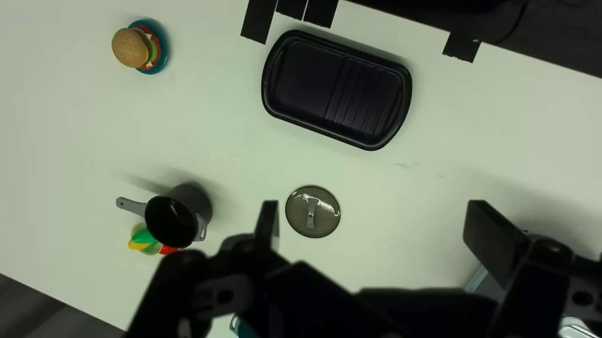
The gripper's maximum opening is 21 centimeters. Is the lid at x=312, y=209 too wide to go between the fingers? Yes or no?
no
Pretend the robot grabs the grey handle at x=130, y=205 and brings it to the lid at x=312, y=209. Does the gripper carry it left or right in the frame?
right
